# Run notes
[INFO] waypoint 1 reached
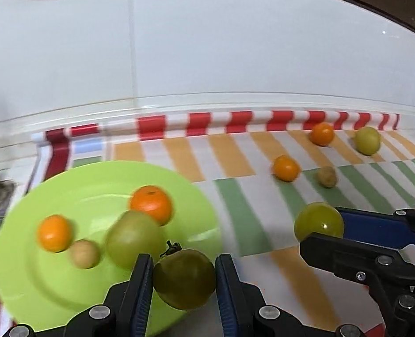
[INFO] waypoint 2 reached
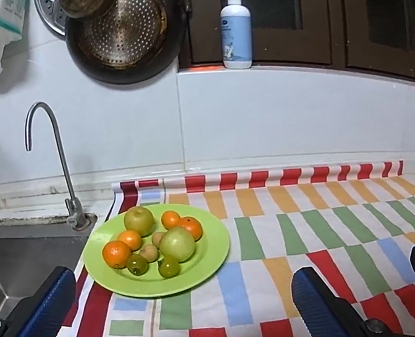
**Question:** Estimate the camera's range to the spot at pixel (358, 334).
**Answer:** 61 mm.

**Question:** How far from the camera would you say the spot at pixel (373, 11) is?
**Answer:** 531 mm.

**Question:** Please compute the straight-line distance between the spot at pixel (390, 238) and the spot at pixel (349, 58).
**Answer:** 440 mm.

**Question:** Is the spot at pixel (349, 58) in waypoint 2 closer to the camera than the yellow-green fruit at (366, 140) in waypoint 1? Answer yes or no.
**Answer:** No.

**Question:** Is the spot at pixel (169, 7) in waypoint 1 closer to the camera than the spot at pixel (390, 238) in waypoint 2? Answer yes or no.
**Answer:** Yes.

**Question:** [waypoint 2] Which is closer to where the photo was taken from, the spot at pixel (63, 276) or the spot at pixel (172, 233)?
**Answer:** The spot at pixel (63, 276).

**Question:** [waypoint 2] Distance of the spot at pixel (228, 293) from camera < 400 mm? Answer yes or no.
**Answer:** Yes.

